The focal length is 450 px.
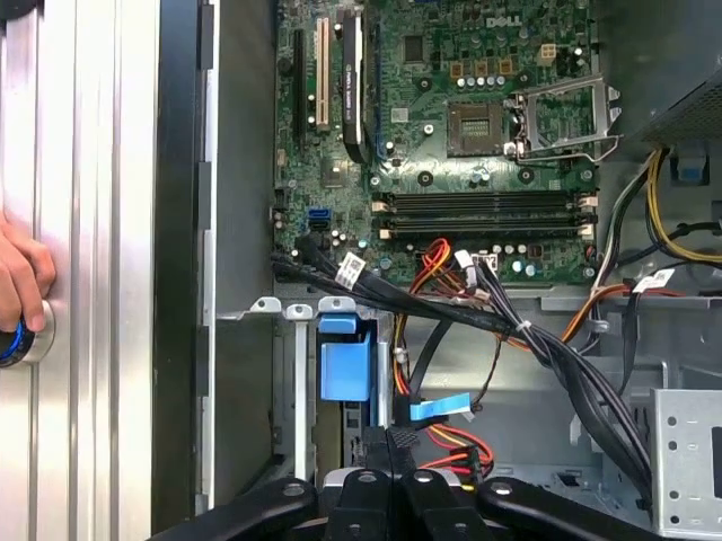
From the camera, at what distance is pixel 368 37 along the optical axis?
290 millimetres

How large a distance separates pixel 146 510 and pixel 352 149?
1.149 ft

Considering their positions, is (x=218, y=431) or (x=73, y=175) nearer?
(x=218, y=431)

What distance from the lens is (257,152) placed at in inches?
12.56

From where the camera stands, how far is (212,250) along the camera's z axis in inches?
8.11

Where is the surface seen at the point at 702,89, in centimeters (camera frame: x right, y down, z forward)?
(17.3, -9.4, 22.3)

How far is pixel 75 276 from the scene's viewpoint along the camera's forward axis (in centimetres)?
40.3

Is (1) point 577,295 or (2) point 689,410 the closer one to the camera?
(2) point 689,410

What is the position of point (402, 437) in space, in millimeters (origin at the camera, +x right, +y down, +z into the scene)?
(15, 56, 154)

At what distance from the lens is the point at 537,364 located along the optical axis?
0.345 metres

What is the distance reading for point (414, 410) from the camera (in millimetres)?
182

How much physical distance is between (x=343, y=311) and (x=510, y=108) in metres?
0.228

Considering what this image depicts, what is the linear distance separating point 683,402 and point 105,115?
471 millimetres

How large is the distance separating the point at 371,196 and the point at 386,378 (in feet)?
0.519

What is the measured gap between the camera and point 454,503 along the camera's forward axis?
0.331 ft

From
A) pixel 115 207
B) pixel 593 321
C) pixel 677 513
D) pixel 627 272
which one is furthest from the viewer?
pixel 115 207

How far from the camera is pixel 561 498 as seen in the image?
0.337 ft
